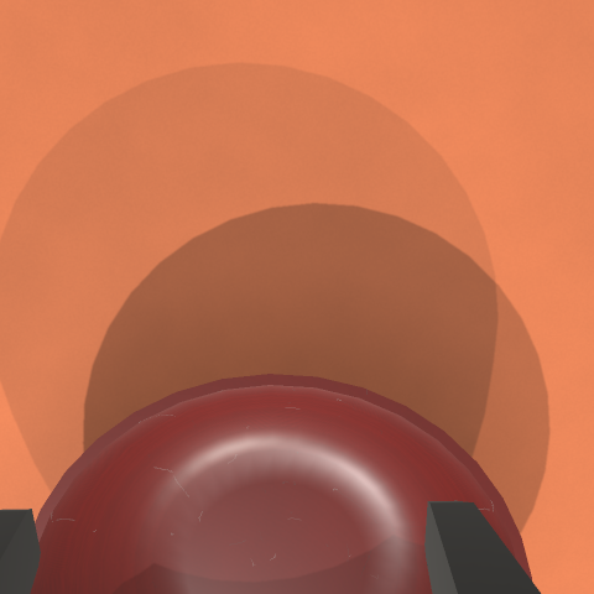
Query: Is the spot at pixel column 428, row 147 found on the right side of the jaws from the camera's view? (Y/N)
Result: Y
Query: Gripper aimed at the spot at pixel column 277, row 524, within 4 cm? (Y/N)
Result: N
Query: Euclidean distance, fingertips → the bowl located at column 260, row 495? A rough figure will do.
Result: 13 cm
